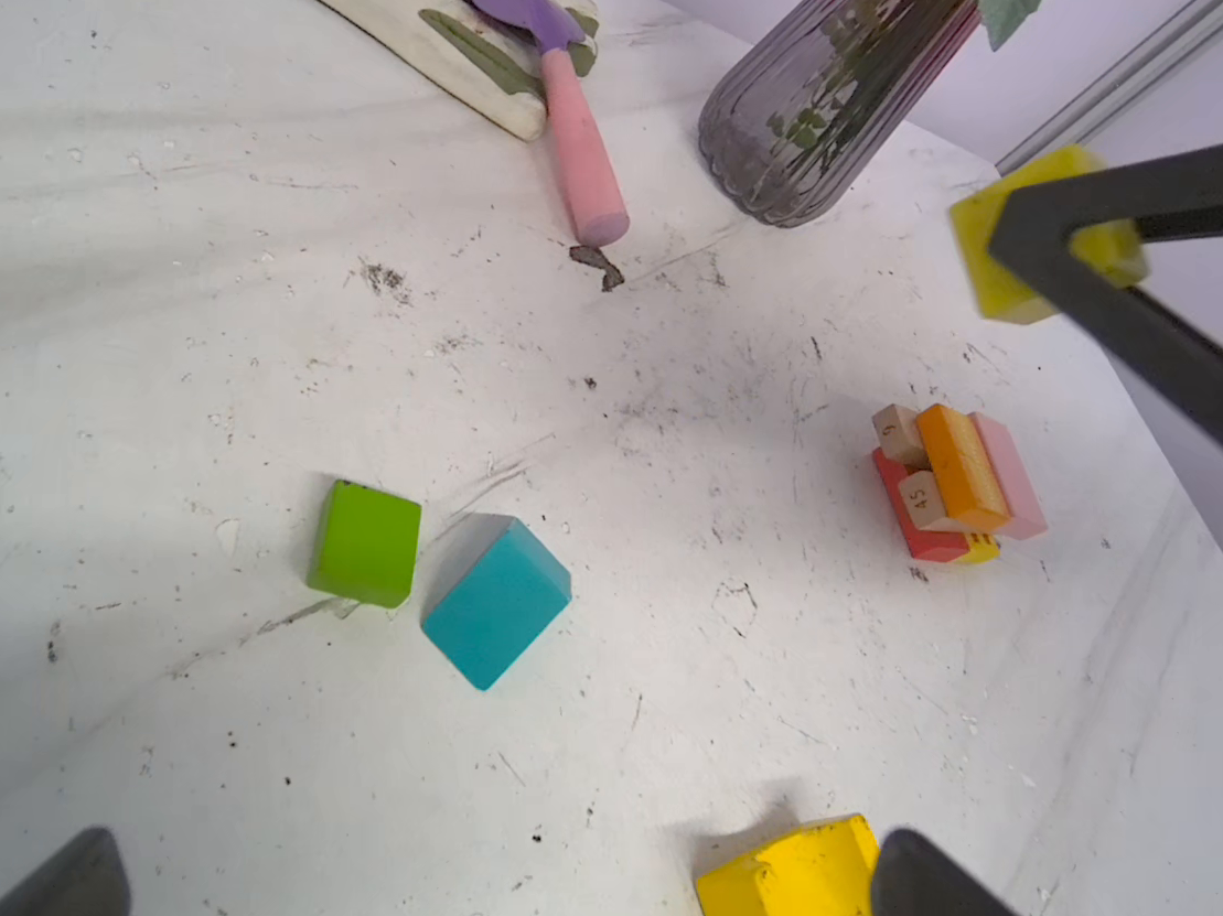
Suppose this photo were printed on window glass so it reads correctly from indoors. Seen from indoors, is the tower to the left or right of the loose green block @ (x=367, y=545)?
Right.
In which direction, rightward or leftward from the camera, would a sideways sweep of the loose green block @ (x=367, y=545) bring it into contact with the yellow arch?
Rightward.
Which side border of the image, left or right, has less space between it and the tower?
Right.
